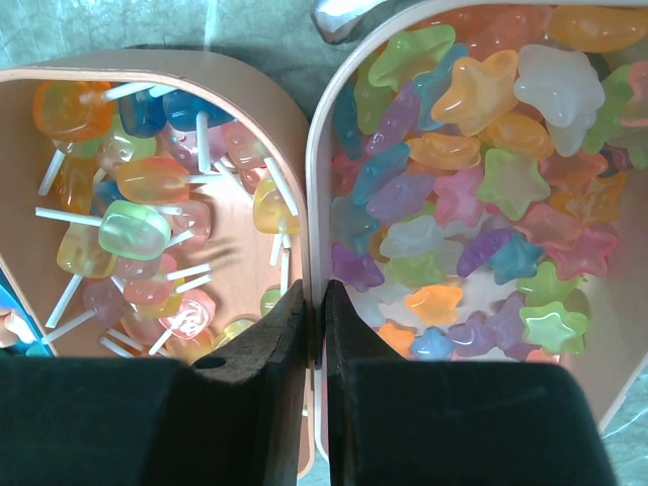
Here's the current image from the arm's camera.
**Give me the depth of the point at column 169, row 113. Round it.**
about 4 inches

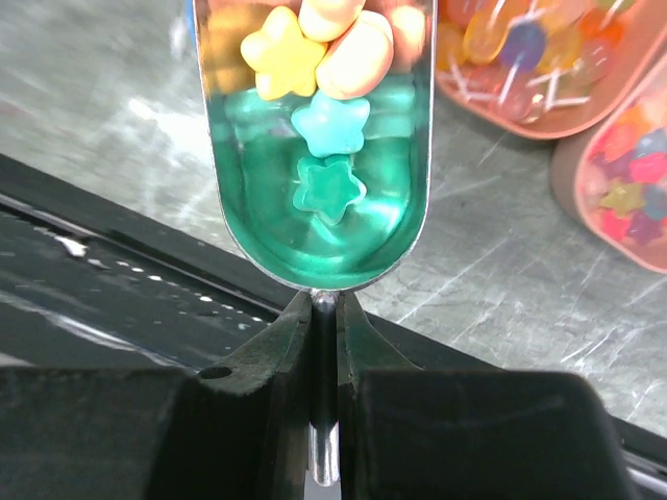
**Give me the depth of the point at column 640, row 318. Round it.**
about 11 inches

